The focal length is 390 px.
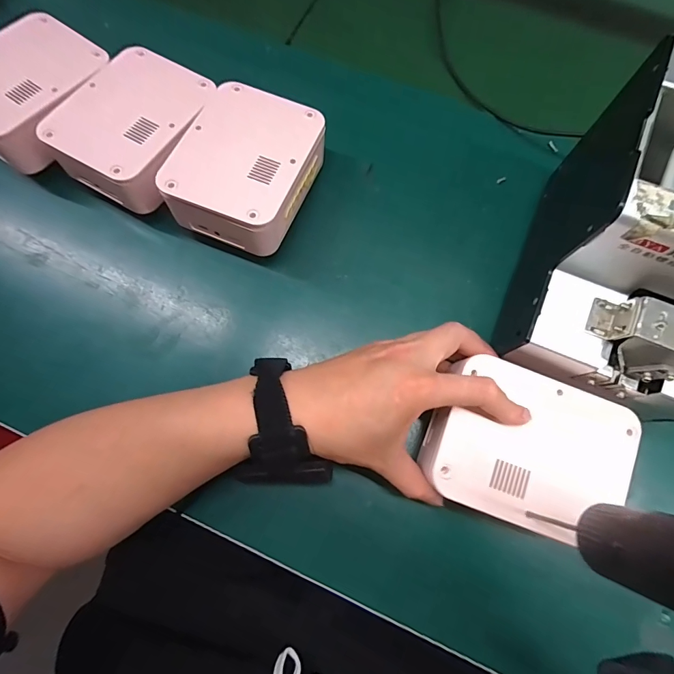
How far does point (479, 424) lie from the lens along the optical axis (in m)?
0.26

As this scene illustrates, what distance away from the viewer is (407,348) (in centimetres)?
25.7

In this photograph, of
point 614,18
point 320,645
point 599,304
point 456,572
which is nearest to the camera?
point 599,304

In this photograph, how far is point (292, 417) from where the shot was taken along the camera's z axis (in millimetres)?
237

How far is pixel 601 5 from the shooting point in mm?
487

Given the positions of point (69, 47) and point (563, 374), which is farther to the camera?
point (69, 47)

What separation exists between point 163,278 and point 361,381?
8.45 inches

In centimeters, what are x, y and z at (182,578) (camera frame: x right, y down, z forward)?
(-14.4, 22.6, 36.7)

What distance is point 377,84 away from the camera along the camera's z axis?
0.40 metres

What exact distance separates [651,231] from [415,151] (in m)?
0.23

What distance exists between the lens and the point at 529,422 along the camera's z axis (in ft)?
0.85

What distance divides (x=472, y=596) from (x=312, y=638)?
0.21 meters

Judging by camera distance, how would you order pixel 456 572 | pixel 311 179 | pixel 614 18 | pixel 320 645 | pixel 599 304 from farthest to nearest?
pixel 614 18 > pixel 320 645 > pixel 311 179 > pixel 456 572 > pixel 599 304

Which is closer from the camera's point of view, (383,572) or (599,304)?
(599,304)

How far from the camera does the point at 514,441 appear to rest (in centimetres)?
25.8

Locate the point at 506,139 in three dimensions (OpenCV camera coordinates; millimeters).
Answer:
(162, -189, 375)

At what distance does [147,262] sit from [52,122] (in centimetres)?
12.7

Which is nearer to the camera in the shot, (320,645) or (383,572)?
(383,572)

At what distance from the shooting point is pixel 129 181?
30.9 cm

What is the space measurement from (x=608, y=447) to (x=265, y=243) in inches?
11.21

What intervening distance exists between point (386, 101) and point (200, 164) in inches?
8.10

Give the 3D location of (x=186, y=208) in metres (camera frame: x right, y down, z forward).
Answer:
(-0.119, -0.102, 0.311)

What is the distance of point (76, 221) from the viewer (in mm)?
361
